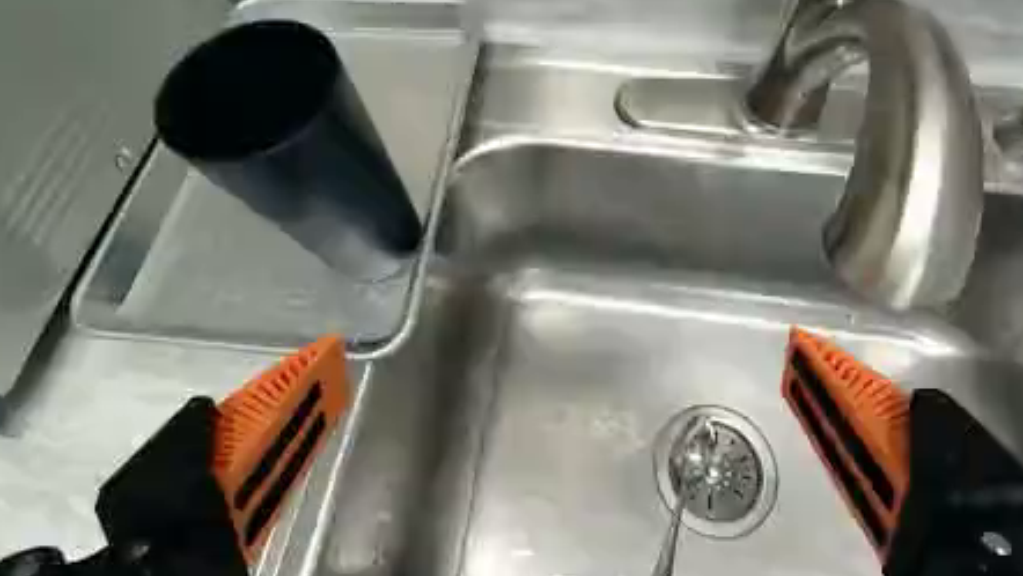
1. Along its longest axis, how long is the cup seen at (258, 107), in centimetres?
I'd say 16.4 cm.
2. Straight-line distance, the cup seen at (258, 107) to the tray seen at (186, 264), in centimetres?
I'd say 17.8 cm.
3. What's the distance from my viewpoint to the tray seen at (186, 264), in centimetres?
40.4 cm or so.
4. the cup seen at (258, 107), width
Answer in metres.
0.080 m or so.
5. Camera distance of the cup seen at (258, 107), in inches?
It's roughly 11.8 in from the lens.
